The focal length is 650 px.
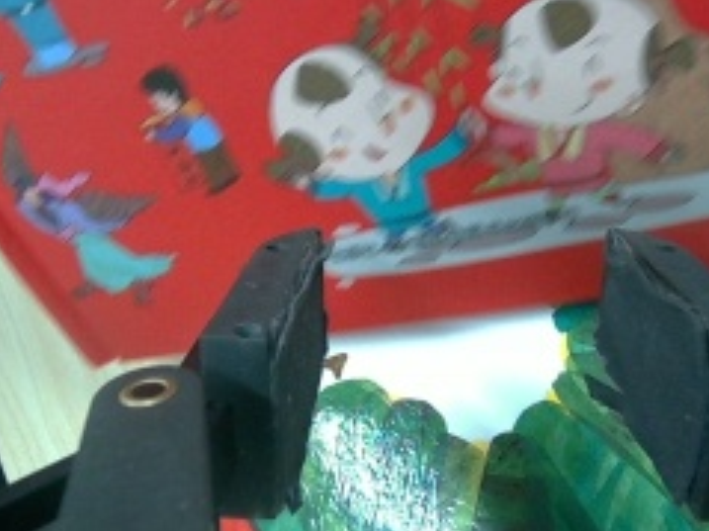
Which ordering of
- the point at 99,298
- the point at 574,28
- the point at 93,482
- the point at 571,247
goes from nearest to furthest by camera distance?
the point at 93,482 → the point at 574,28 → the point at 571,247 → the point at 99,298

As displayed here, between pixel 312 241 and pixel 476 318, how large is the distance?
0.058 m

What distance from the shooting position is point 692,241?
12.3 cm

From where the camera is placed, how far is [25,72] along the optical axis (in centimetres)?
13.1

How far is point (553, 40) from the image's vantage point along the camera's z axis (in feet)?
0.350

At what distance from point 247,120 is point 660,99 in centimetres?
7.7

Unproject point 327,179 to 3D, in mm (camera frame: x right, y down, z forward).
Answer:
(-5, -18, 131)

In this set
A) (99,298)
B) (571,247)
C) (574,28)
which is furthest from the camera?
(99,298)

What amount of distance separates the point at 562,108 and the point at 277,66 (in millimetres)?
53

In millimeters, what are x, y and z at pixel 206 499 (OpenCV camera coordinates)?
(-12, 19, 55)

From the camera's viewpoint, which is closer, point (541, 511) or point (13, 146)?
point (541, 511)

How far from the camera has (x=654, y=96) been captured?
0.356ft

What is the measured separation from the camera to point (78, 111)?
5.26 inches

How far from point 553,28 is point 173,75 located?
0.071m

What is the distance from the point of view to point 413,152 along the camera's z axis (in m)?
0.124

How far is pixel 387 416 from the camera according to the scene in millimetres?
139

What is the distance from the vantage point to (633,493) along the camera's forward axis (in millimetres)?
111

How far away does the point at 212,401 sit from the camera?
0.074m

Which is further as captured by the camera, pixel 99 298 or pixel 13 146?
pixel 99 298

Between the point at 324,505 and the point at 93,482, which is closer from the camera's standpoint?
the point at 93,482

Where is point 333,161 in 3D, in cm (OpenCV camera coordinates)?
(-0.4, -2.1, 12.9)

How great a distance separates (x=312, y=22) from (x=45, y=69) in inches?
2.19

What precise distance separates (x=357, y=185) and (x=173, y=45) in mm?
44
